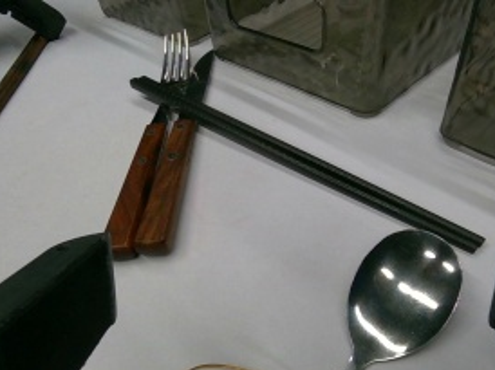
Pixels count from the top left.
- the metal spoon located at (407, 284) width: 3 cm
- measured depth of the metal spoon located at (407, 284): 14 cm
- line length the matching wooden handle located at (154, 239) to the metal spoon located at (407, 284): 11 cm
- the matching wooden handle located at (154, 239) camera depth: 17 cm
